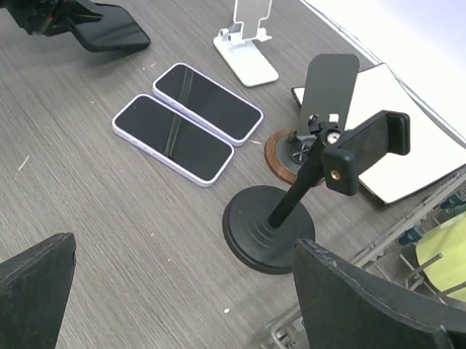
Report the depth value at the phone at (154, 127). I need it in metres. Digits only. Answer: 0.502
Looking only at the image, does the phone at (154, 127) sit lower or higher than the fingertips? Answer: higher
